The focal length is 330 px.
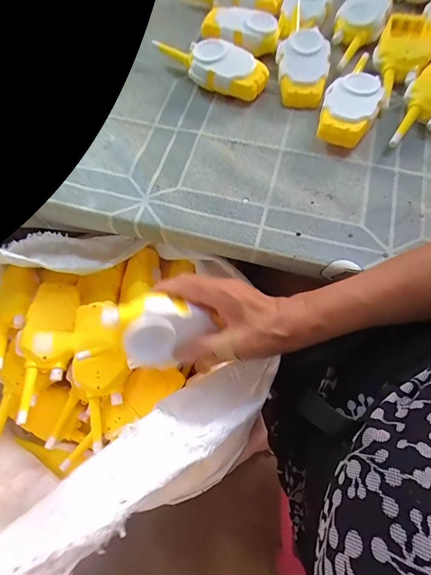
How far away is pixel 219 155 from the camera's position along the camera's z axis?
39.2 cm

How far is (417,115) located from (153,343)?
0.385 m

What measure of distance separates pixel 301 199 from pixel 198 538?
861mm

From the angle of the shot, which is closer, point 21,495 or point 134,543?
point 21,495

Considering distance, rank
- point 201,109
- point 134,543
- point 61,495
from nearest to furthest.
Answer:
point 61,495 → point 201,109 → point 134,543

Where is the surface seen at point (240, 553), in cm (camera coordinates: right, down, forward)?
(6.1, 65.4, 81.2)

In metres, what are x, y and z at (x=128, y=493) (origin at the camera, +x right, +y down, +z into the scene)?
(-0.060, 0.142, 0.228)

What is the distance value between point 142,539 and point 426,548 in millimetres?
878

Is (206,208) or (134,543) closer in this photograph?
(206,208)

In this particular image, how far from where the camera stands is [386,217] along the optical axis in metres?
0.358

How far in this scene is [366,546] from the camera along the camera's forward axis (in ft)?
0.500

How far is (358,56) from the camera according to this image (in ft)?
1.450

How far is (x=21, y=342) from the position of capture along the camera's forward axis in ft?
1.235

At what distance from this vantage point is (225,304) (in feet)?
0.919

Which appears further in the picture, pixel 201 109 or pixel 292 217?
pixel 201 109

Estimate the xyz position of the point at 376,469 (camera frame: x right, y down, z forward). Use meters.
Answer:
(0.083, 0.094, 0.170)

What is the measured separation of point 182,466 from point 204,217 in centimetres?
24.2

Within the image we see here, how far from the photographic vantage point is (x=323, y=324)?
28.0cm

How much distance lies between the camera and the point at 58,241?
396 mm

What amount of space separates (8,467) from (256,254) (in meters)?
0.374

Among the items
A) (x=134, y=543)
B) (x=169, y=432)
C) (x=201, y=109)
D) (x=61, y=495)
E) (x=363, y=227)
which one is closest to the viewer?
(x=61, y=495)

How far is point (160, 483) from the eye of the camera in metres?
0.243

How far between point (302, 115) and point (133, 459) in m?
0.413
